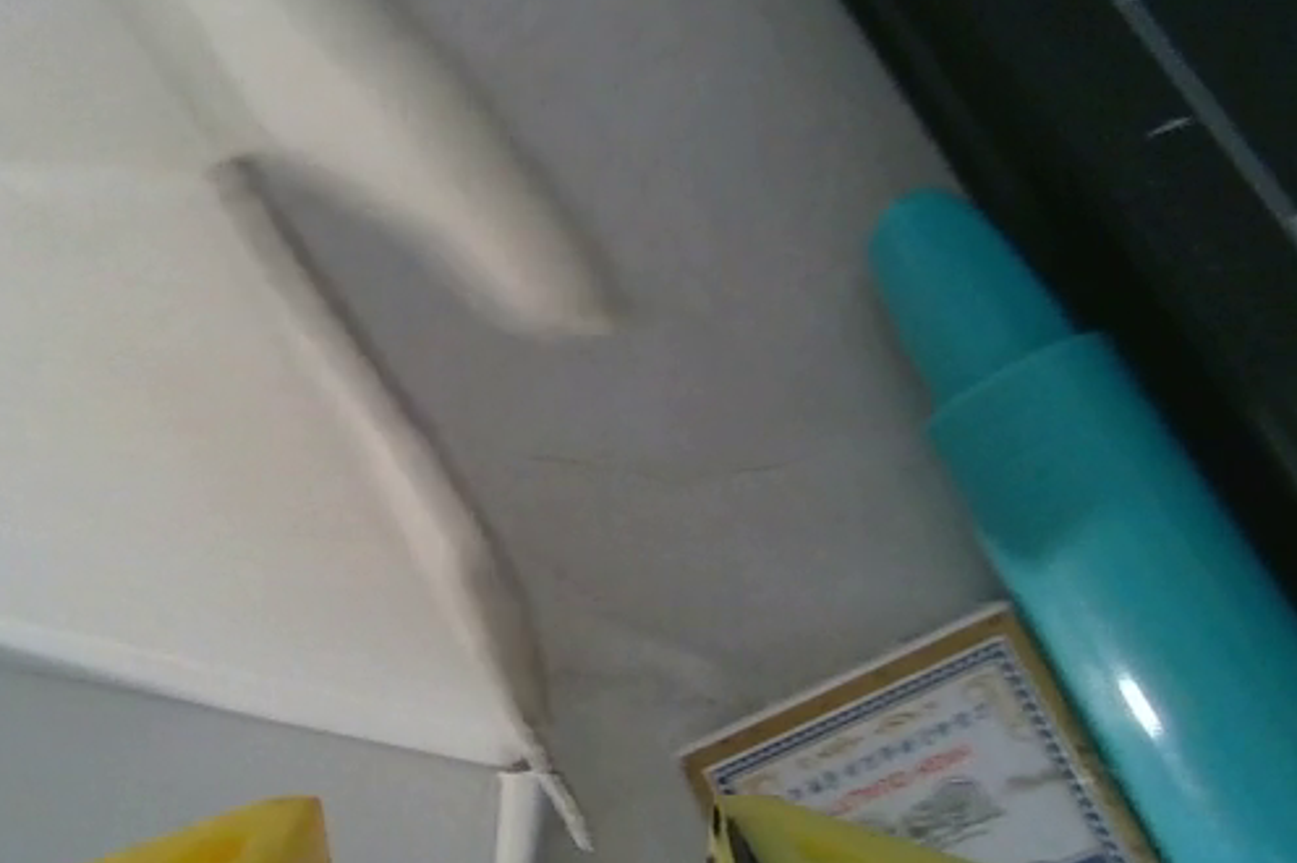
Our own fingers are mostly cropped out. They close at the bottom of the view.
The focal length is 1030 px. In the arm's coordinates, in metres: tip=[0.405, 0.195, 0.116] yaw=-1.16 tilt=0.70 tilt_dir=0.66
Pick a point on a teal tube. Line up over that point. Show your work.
Teal tube: at (1201, 683)
Spot straight below the gripper: (629, 769)
Gap right in the picture ≈ 0.084 m
Gap up in the picture ≈ 0.015 m
Picture right, in the arm's axes = (cos(yaw), sin(yaw)) = (cos(-1.16), sin(-1.16)) = (0.399, -0.917)
Picture up, in the arm's axes = (-sin(yaw), cos(yaw)) = (0.917, 0.399)
Move = gap right * picture right + gap up * picture up = 0.084 * (0.399, -0.917) + 0.015 * (0.917, 0.399) = (0.047, -0.071) m
Goal = tip + move = (0.405, 0.195) + (0.047, -0.071) = (0.452, 0.124) m
Distance to move = sqrt(0.047^2 + (-0.071)^2) = 0.085 m
Lined up already (within 0.02 m)? 0.085 >= 0.02, so no
